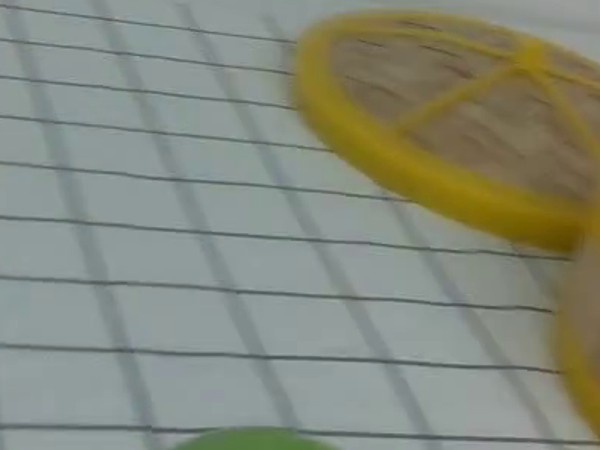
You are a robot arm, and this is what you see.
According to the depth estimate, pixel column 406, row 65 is 26.0 inches from the camera.
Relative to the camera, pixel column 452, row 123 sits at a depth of 24.4 inches.
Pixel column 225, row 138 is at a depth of 23.5 inches.
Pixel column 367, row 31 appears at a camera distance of 27.1 inches.
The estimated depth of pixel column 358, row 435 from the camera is 17.1 inches.
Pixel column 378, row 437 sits 17.3 inches from the camera.
